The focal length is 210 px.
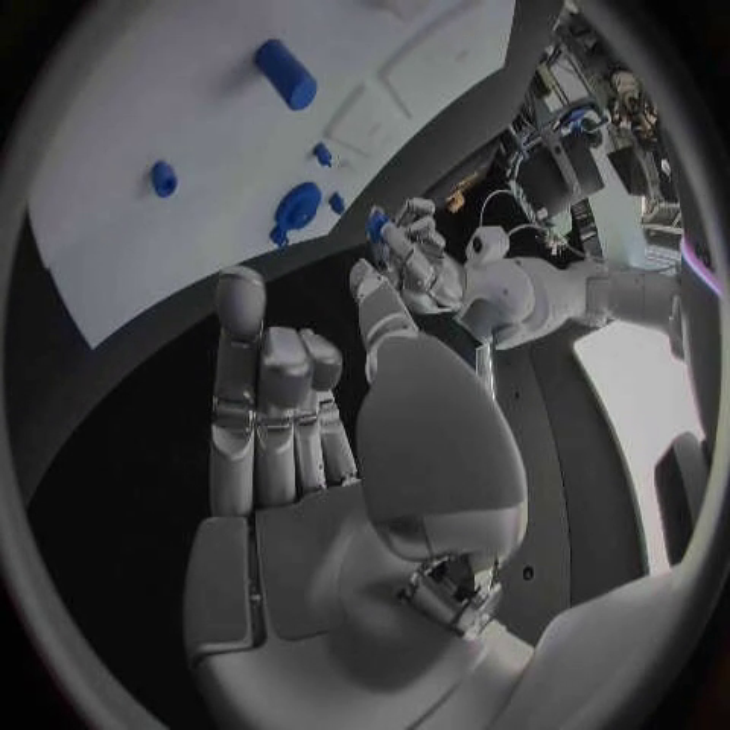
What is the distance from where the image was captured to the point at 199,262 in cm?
16.3

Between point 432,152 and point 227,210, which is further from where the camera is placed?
point 432,152

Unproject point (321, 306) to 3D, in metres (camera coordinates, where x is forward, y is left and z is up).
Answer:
(0.901, 0.168, 0.209)

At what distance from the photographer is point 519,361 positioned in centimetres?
202.3

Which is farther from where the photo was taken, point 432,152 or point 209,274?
point 432,152

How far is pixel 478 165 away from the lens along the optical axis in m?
0.96

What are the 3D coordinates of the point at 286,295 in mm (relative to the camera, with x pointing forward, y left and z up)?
(775, 290, 220)

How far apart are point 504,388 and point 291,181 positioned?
250.7cm

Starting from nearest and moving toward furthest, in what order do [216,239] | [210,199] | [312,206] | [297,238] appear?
[210,199], [216,239], [312,206], [297,238]

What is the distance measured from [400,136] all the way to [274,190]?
7.01 inches

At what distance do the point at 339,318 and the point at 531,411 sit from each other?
189.7 cm

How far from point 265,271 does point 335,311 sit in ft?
2.08

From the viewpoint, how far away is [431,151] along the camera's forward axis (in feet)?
1.02

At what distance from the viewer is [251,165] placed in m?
0.12

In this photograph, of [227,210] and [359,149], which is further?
[359,149]

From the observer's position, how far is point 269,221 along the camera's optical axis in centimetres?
20.4

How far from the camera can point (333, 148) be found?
16.4cm

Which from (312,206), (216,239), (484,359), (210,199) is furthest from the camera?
(484,359)

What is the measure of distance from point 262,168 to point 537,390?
2404 millimetres

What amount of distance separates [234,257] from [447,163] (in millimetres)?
556

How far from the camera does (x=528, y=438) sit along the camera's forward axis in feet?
4.58

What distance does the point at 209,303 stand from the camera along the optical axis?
25.5 centimetres

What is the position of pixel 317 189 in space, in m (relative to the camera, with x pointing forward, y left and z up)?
(0.199, 0.048, 0.160)
